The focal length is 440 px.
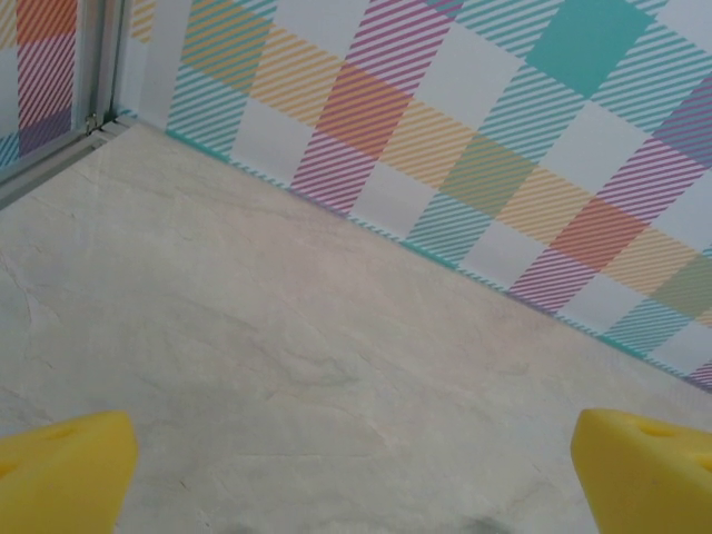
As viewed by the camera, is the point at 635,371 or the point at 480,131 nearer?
the point at 480,131

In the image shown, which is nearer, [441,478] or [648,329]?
[441,478]

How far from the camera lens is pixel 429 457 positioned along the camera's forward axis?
36.1 centimetres

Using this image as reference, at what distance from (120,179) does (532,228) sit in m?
0.499

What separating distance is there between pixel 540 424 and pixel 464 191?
11.36 inches

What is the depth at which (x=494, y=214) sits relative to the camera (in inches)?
22.73

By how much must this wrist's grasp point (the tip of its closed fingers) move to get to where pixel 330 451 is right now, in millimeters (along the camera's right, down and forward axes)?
(-15, 102, 233)

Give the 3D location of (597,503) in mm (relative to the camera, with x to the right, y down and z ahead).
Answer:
(49, 46, 85)

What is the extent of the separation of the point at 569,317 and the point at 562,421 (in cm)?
23.8

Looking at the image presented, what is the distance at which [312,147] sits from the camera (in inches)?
21.72

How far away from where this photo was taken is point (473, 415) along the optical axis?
41.7cm

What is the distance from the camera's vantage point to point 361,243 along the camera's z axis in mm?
546

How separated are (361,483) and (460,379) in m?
0.170

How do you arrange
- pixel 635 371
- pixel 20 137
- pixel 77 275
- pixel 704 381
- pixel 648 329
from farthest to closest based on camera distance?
1. pixel 704 381
2. pixel 648 329
3. pixel 635 371
4. pixel 20 137
5. pixel 77 275

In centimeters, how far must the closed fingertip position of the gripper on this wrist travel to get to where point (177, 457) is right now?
23.1

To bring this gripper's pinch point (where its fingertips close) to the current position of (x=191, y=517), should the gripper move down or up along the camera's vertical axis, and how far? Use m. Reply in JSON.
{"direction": "down", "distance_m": 0.113}

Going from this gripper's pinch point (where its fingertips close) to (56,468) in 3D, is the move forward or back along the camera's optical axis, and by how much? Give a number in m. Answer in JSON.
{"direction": "back", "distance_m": 0.023}

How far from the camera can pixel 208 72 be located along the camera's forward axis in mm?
512

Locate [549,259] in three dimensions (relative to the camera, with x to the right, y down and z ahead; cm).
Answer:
(27.8, -1.2, 60.8)

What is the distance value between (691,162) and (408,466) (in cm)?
48.2

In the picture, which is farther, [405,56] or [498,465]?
[405,56]

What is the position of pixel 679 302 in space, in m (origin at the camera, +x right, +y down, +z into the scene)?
(0.476, 0.049, 0.625)

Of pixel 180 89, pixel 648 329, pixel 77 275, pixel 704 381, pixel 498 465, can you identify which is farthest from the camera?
pixel 704 381

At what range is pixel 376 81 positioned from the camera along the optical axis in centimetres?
49.7

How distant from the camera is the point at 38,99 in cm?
44.6

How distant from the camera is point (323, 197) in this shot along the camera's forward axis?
59.0 cm

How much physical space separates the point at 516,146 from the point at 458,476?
1.228 ft
